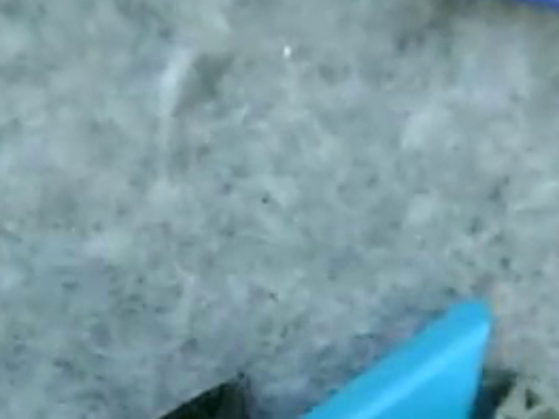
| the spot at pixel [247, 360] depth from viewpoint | 5 inches |
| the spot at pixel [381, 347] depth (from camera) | 5 inches |
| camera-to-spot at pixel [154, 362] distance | 5 inches |
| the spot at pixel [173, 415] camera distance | 4 inches |
